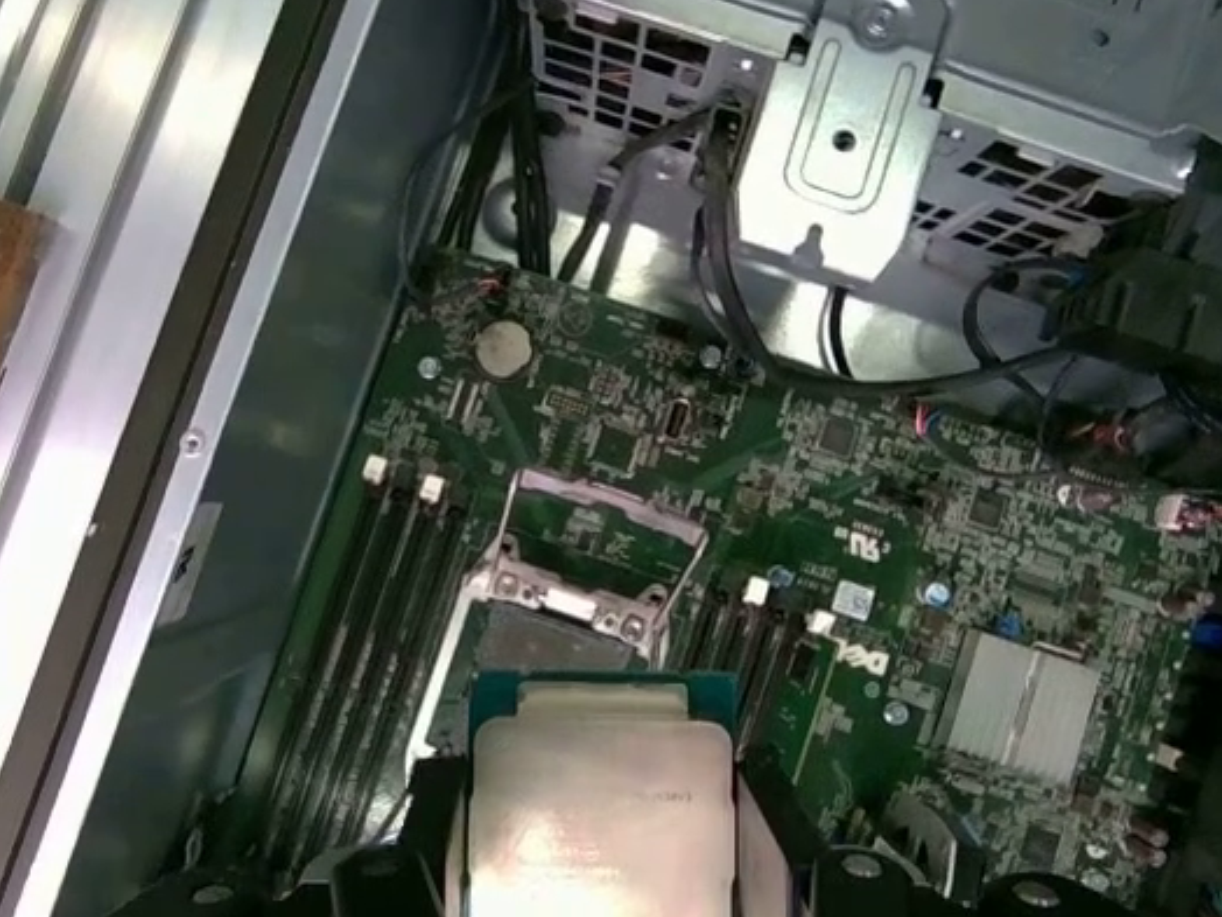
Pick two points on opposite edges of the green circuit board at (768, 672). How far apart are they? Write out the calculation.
Real size ≈ 30.1 cm
Edges: (317, 547), (1149, 778)
Size in the image = √((1149 - 317)² + (778 - 547)²) = 863 px
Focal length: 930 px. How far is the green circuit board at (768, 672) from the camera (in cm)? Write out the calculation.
Distance from the camera = focal length · real size / size in the image = 930 · 30.1 / 863 = 32.4 cm
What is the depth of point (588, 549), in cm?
32.7
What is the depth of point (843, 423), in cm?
33.0
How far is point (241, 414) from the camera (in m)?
0.190
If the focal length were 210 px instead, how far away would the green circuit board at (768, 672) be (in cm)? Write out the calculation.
Distance from the camera = focal length · real size / size in the image = 210 · 30.1 / 863 = 7.3 cm
